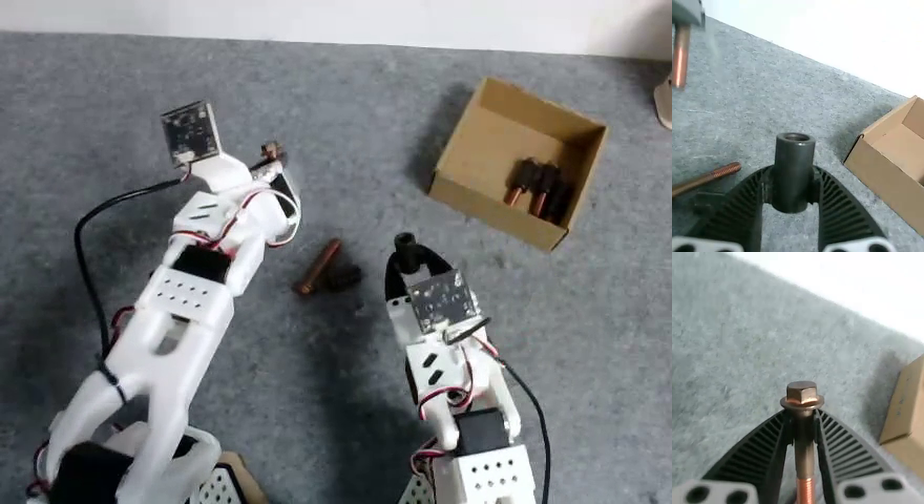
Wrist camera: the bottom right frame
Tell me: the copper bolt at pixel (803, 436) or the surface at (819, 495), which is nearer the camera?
the copper bolt at pixel (803, 436)

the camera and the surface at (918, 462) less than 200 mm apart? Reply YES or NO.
NO

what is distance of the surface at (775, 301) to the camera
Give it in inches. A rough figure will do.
Approximately 13 in.

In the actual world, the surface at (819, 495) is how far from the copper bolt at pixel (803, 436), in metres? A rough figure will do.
Somewhere around 0.14 m.

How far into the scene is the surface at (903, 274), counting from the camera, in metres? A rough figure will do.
0.34 m, roughly.

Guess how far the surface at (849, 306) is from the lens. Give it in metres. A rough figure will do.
0.39 m from the camera.

